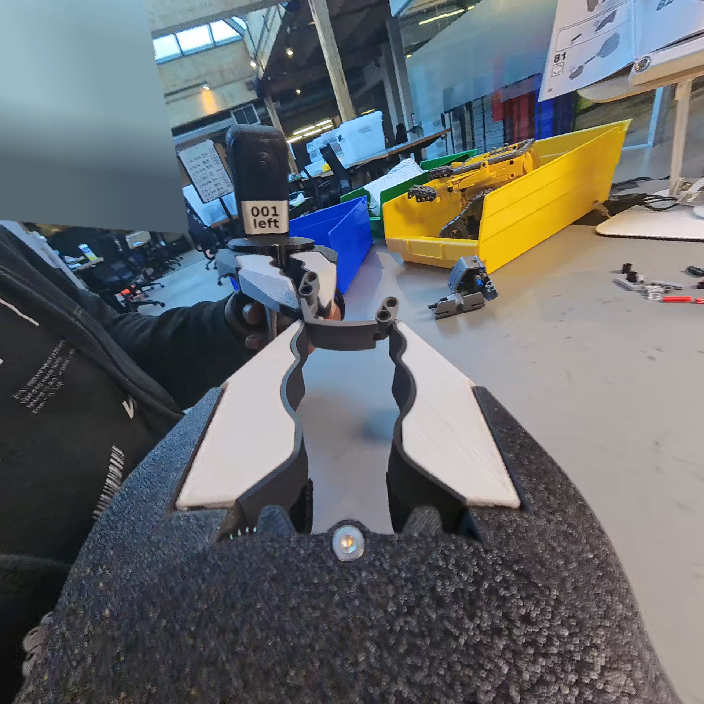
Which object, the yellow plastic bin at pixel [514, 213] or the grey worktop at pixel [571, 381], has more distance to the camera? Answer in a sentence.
Of the two, the yellow plastic bin at pixel [514, 213] and the grey worktop at pixel [571, 381], the farther is the yellow plastic bin.
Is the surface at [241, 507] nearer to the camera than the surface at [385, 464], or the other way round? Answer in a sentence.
Comparing the surface at [385, 464] and the surface at [241, 507], the smaller distance from the camera belongs to the surface at [241, 507].
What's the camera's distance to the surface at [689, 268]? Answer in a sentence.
The distance between the lens and the surface at [689, 268] is 27.3 centimetres.
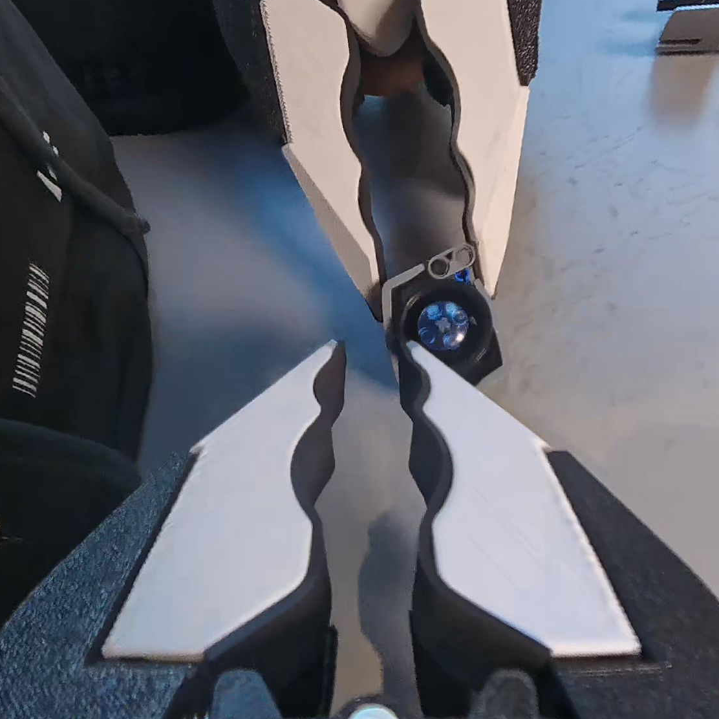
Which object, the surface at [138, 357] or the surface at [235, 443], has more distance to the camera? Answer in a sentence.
Of the two, the surface at [138, 357] and the surface at [235, 443], the farther is the surface at [138, 357].
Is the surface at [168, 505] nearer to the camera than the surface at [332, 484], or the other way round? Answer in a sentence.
Comparing the surface at [332, 484] and the surface at [168, 505], the smaller distance from the camera belongs to the surface at [168, 505].
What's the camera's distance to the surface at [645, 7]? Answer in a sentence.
The distance between the lens and the surface at [645, 7] is 24.2 centimetres.
